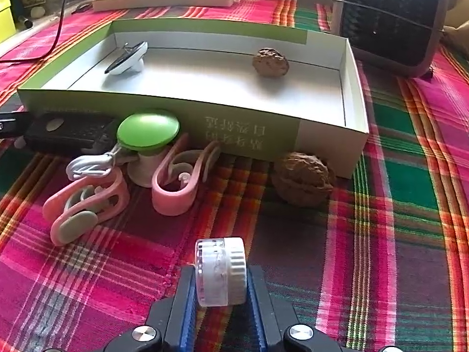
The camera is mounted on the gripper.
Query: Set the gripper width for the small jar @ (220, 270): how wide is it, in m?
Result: 0.02
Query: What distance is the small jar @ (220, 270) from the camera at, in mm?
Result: 104
